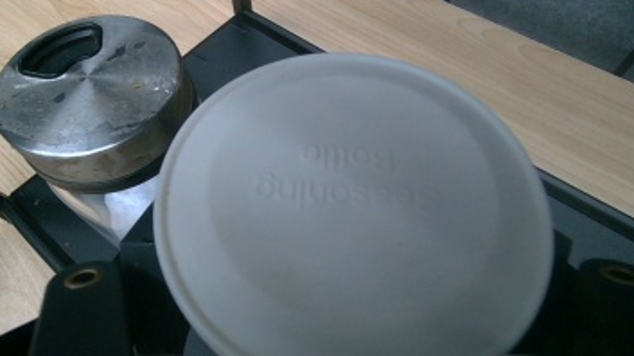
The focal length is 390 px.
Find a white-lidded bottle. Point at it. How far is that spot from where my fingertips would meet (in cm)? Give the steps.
Where the fingertips would meet: pixel (316, 192), depth ~ 11.2 cm
White-lidded bottle: pixel (354, 223), depth ~ 6.9 cm
Ahead = object depth - fingertip depth = 6.9 - 11.2 = -4.3 cm
Right of the fingertips ~ 0.3 cm
Down from the fingertips ~ 0.3 cm
Distance = sqrt(ahead**2 + right**2 + down**2) = sqrt((-4.3)**2 + 0.3**2 + 0.3**2) = 4.3 cm
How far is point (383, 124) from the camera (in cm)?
8.0
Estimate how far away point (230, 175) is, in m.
0.07
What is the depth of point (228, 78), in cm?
25.1
